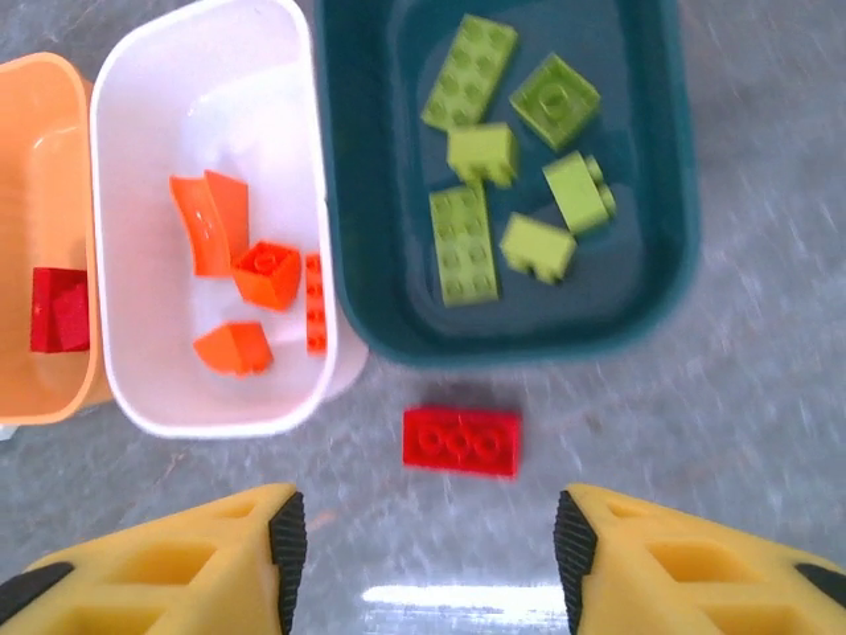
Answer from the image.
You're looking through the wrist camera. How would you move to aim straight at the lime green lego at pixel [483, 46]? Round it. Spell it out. Right by three centimetres, then up by eight centimetres
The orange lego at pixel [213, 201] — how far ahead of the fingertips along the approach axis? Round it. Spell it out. Twenty-six centimetres
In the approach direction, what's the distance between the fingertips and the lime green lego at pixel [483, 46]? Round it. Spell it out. Twenty-five centimetres
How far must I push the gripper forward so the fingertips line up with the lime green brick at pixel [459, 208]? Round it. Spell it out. Twenty-two centimetres
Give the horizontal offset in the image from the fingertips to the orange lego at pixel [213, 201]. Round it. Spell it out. Left by fourteen centimetres
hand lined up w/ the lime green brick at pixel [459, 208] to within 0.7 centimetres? No
